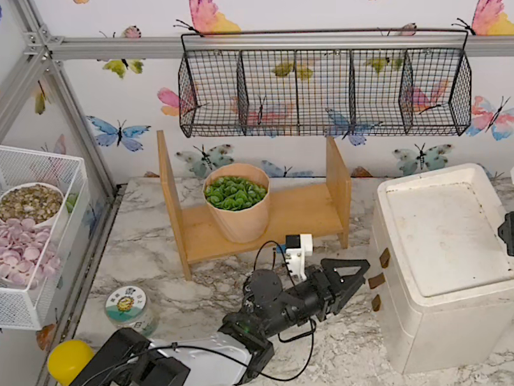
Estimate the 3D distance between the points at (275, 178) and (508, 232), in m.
0.71
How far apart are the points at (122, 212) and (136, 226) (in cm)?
6.0
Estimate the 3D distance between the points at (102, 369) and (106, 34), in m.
0.73
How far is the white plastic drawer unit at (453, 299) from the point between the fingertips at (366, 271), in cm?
14.9
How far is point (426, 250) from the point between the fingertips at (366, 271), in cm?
10.7
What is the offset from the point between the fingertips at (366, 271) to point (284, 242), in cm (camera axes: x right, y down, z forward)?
-13.8, -4.9, 0.5
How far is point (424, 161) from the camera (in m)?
1.24
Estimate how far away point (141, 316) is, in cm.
91.9
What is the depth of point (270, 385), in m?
0.91
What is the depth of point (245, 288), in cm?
67.9
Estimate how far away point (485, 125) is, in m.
1.15
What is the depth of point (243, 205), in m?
0.93
